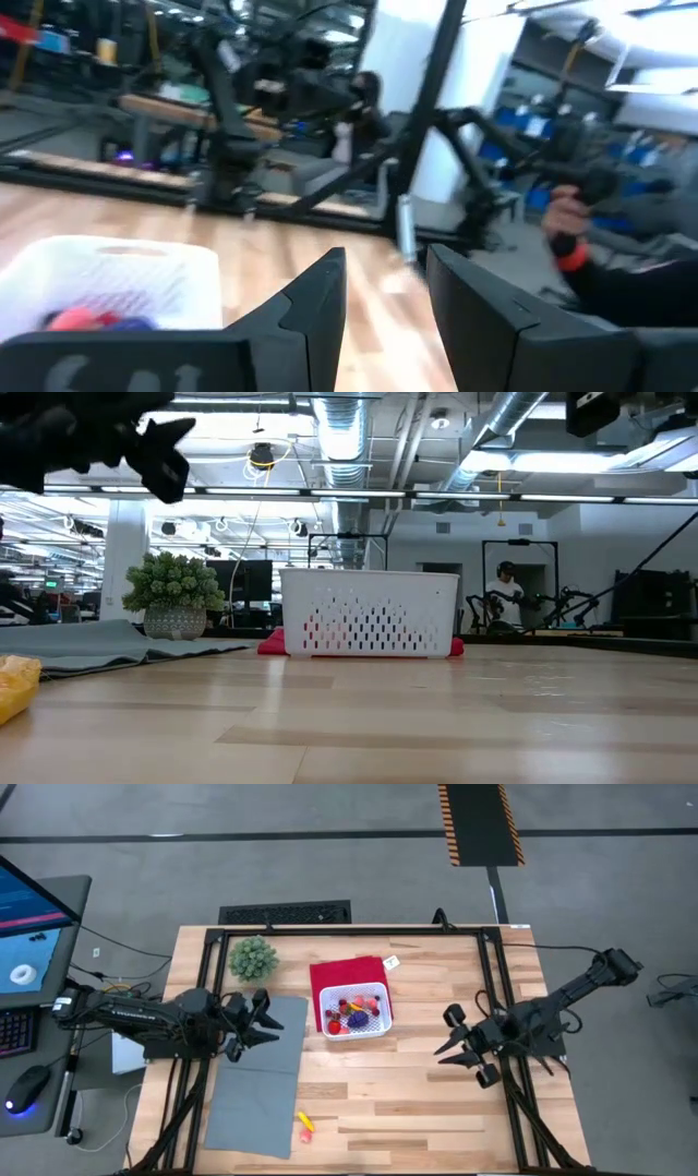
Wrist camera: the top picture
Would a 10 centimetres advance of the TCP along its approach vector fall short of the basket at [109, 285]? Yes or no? Yes
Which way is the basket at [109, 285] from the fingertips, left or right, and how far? 10.5 inches left, approximately.
